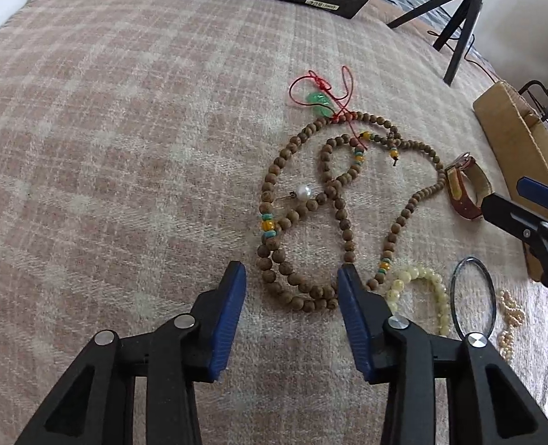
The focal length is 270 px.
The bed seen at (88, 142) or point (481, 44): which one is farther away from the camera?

Point (481, 44)

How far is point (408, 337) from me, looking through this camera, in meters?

0.068 meters

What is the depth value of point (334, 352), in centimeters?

12.4 centimeters

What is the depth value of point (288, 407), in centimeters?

10.9 centimeters

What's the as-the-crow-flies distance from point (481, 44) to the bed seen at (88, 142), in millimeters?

2172 millimeters

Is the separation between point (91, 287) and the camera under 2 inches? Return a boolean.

False

